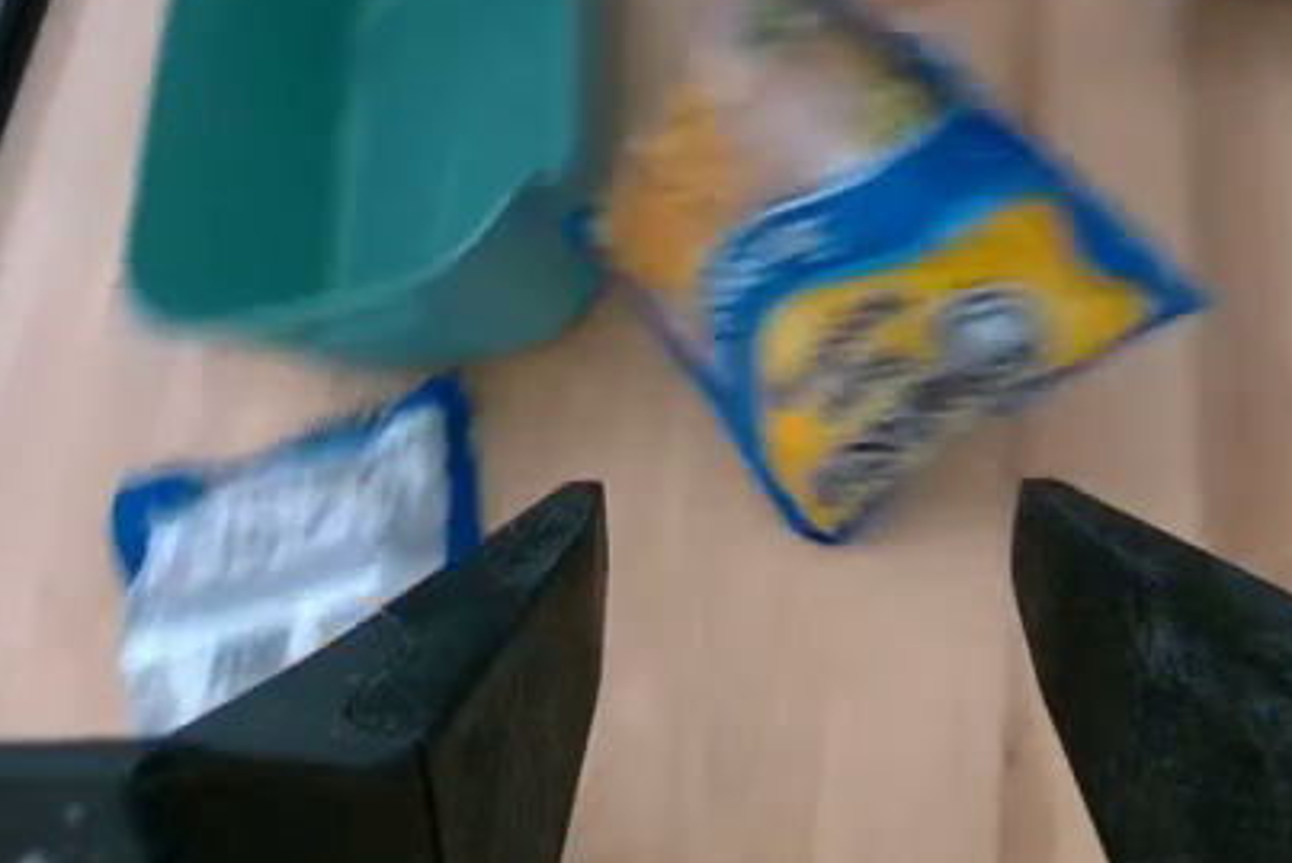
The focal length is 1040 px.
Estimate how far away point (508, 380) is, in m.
0.35
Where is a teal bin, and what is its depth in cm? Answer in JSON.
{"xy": [370, 133], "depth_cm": 41.4}
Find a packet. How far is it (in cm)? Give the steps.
Location: (277, 543)
Opposite edges: (126, 613), (476, 496)
Apparent span = √((476 − 126)² + (613 − 496)²) = 369 px
Real span ≈ 12.4 cm
Depth = focal length × real span ÷ apparent span = 1040 × 12.4 ÷ 369 = 34.9 cm
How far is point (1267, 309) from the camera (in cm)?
26.9
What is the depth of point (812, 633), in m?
0.29
